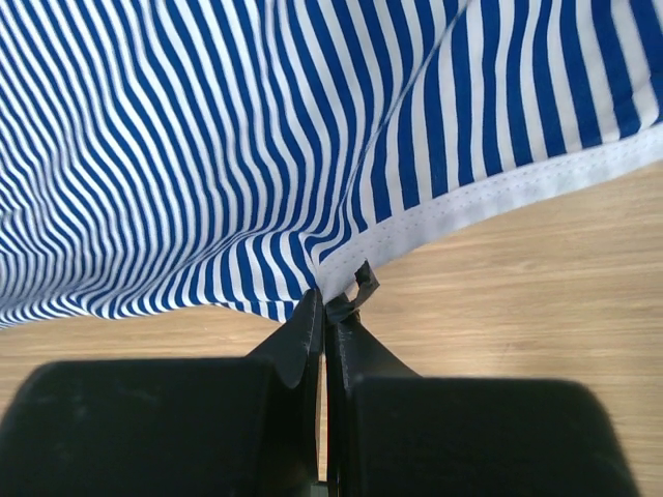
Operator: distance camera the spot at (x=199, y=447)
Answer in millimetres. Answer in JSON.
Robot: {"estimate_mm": 30}
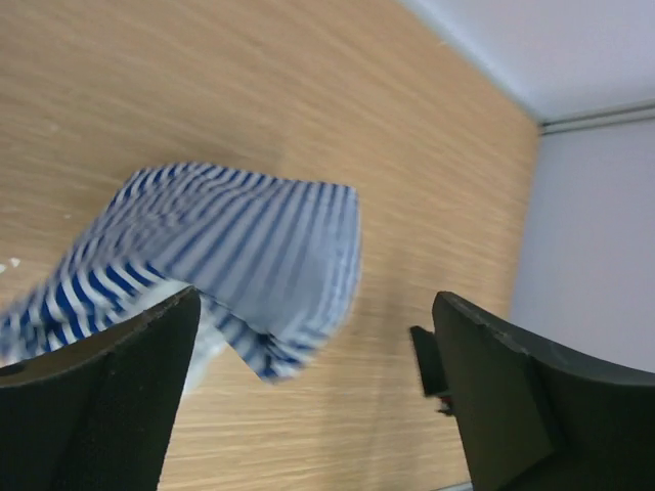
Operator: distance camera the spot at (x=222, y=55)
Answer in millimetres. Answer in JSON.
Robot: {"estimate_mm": 418}
